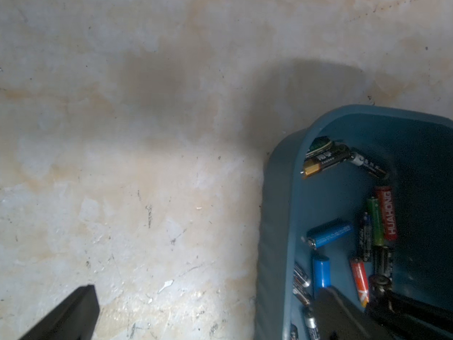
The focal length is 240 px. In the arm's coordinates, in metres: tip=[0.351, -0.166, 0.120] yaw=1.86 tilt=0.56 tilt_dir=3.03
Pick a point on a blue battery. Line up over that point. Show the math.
Blue battery: pixel (321, 235)
Spot straight below the gripper: (183, 231)
Gap right in the picture ≈ 0.123 m
Gap up in the picture ≈ -0.008 m
Picture right, in the arm's axes = (cos(yaw), sin(yaw)) = (cos(1.86), sin(1.86)) = (-0.285, 0.958)
Picture up, in the arm's axes = (-sin(yaw), cos(yaw)) = (-0.958, -0.285)
Move = gap right · picture right + gap up · picture up = 0.123 · (-0.285, 0.958) + (-0.008) · (-0.958, -0.285) = (-0.027, 0.120) m
New position = tip + move = (0.351, -0.166) + (-0.027, 0.120) = (0.324, -0.046) m
Distance to move = √((-0.027)² + 0.120²) = 0.123 m
Lined up before moving (within 0.02 m)? 0.123 ≥ 0.02, so no
